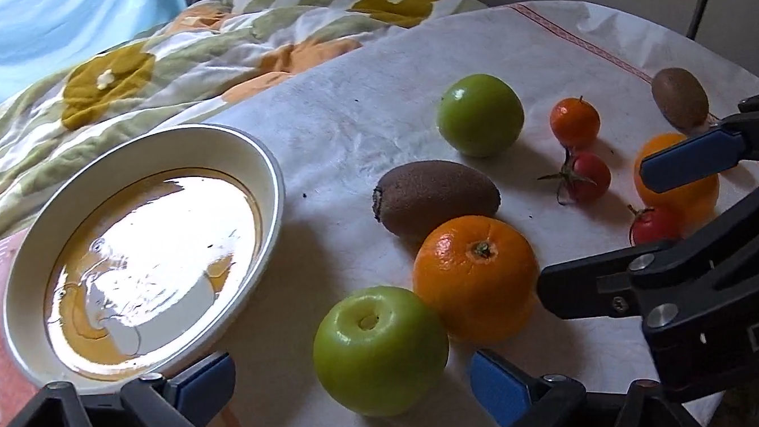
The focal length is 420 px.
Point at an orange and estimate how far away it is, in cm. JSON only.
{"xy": [474, 268], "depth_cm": 16.7}
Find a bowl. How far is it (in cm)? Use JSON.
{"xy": [148, 253], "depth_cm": 24.4}
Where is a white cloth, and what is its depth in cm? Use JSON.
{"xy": [355, 117], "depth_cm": 31.0}
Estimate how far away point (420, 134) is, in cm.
28.8
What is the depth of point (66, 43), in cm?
103.4
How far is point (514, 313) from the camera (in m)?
0.169
